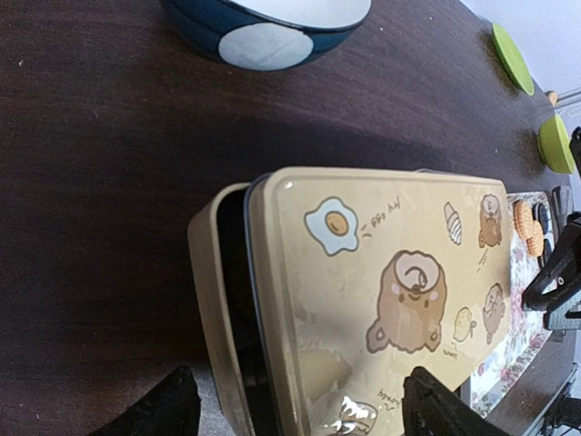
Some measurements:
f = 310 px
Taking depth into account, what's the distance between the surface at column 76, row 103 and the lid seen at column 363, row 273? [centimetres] 15.2 cm
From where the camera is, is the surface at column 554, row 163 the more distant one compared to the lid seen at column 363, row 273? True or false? True
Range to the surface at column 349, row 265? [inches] 4.1 in
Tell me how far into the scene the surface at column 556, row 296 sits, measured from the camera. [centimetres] 16.4 cm
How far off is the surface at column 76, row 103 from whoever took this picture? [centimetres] 11.3 cm
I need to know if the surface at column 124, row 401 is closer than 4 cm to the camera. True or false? False
